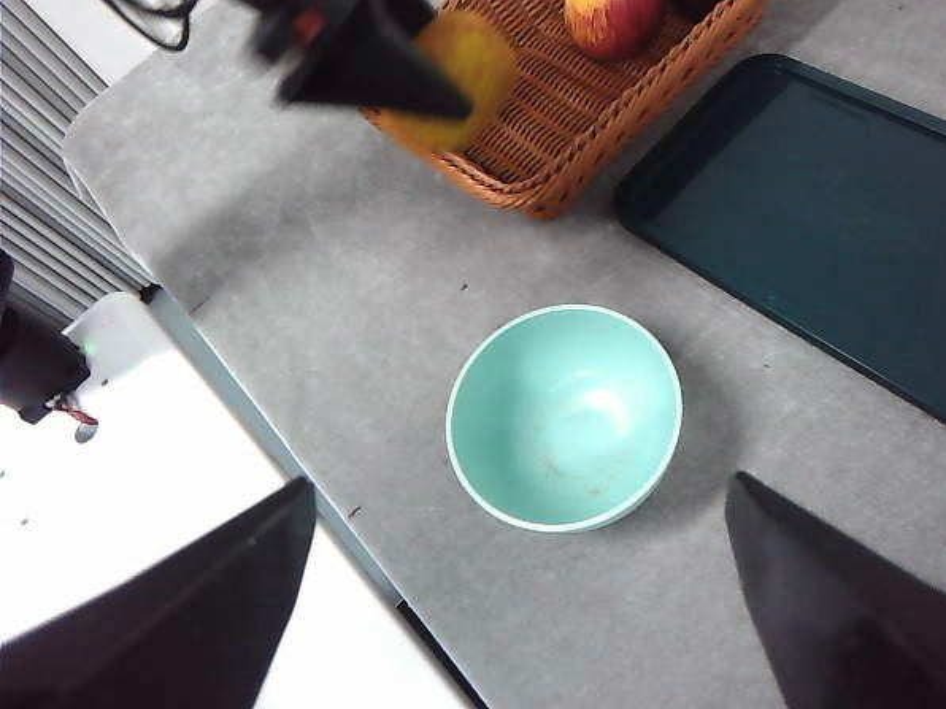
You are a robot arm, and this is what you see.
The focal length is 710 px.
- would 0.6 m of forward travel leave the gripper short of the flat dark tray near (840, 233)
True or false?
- False.
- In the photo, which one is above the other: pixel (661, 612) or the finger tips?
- The finger tips.
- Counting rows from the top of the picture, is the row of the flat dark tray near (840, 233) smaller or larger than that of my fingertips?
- Smaller.
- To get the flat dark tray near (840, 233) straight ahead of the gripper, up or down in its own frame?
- Down.
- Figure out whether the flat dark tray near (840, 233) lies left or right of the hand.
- Right.
